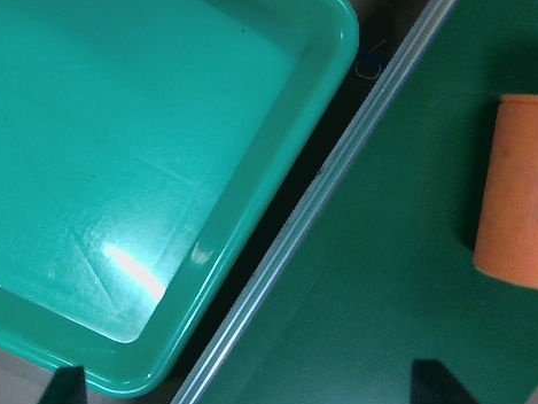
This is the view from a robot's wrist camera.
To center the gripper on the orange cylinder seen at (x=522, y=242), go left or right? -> It's right for the orange cylinder seen at (x=522, y=242).
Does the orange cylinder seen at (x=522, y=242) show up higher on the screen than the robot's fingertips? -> Yes.
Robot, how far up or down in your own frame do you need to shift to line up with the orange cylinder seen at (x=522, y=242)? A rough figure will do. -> Target offset 1 inch up.
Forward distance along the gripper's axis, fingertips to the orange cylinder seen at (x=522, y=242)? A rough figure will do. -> Roughly 3 inches.
